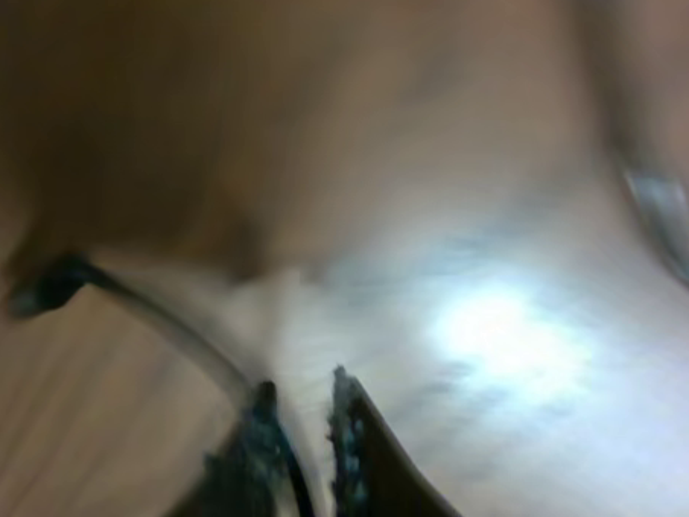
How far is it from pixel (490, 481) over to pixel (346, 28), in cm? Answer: 13.5 centimetres or so.
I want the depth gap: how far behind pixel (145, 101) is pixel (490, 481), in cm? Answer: About 4.9 centimetres further away.
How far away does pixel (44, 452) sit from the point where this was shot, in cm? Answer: The camera is 13.3 centimetres from pixel (44, 452).
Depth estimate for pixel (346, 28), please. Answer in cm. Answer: The camera is 10.7 centimetres from pixel (346, 28).
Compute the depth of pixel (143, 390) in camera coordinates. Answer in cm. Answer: Roughly 13.1 centimetres.
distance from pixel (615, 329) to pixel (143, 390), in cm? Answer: The distance is about 13.0 centimetres.
